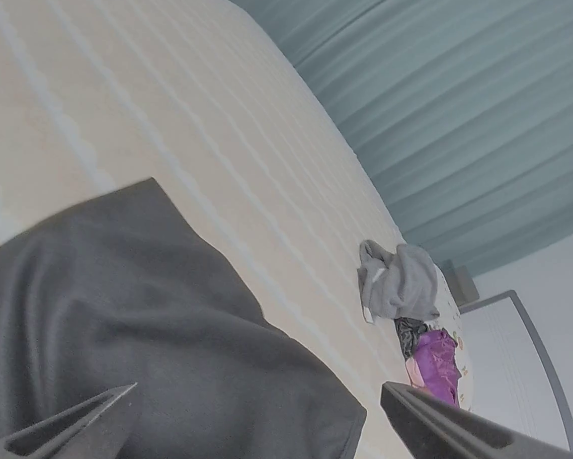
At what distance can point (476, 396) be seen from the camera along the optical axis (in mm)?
822

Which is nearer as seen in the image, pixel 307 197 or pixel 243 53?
pixel 307 197

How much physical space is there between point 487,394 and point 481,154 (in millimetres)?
1214

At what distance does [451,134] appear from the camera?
1307 millimetres

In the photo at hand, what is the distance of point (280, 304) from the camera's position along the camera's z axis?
10.12 inches

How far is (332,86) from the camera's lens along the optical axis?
1.41 m

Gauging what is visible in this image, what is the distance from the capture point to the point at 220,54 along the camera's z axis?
18.57 inches

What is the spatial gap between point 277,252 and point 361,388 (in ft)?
0.72

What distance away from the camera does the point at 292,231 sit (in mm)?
347

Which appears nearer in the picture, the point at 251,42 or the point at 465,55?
the point at 251,42

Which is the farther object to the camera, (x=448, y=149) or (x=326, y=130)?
(x=448, y=149)

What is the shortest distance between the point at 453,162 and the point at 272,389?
1.61 m

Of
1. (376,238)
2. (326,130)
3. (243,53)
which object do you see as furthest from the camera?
(326,130)

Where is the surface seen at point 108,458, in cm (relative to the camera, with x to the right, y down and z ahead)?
(-5.6, 7.2, 5.2)

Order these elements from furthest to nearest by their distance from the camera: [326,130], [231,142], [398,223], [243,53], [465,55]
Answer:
[398,223], [465,55], [326,130], [243,53], [231,142]

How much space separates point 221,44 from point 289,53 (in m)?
1.07

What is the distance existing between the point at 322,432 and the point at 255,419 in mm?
88

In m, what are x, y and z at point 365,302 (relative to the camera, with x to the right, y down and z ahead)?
(0.135, 0.120, 0.422)

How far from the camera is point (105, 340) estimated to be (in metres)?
0.11

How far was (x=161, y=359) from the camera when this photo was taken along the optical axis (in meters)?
0.13

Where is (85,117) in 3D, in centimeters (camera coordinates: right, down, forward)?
(-15.9, -9.7, 17.0)

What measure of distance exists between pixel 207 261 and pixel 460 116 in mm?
1604

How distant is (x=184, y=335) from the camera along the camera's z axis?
149 mm
